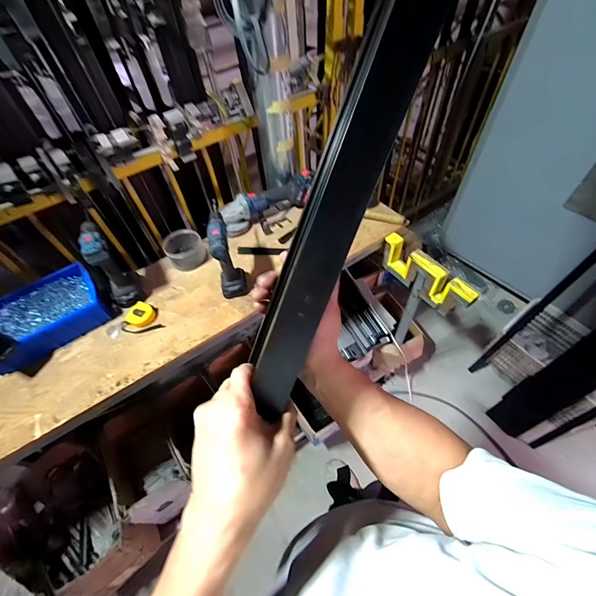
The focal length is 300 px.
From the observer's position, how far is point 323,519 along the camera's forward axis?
0.425m

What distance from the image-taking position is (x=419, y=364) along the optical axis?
1597 millimetres

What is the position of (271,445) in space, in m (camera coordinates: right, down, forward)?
(-0.022, 0.123, 0.254)

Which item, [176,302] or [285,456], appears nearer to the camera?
[285,456]

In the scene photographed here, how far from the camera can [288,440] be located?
26.1 centimetres

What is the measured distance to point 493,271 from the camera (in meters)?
1.743

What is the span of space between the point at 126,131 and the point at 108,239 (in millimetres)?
379

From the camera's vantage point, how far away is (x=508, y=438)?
1.447 metres

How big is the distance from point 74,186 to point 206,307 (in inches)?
19.77

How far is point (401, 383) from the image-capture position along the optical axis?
1614mm

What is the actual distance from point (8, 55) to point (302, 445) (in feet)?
5.294

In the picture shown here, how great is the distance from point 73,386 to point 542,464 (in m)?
1.855

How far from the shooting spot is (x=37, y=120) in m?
0.851

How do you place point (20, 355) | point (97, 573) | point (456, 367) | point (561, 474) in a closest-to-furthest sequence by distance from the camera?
point (20, 355) → point (97, 573) → point (561, 474) → point (456, 367)

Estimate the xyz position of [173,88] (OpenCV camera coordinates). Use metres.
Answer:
(-0.434, -0.730, 1.059)

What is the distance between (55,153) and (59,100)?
0.189m

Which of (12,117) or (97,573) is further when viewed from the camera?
(97,573)

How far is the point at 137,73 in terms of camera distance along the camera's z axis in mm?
936

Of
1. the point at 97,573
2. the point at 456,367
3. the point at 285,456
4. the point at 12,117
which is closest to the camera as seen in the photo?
the point at 285,456

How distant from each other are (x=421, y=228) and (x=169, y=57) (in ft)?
6.515

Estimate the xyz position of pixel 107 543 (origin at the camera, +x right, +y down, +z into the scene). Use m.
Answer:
(-0.648, 0.835, 1.035)

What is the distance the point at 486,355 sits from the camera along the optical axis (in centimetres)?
165.3

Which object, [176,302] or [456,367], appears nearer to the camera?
[176,302]
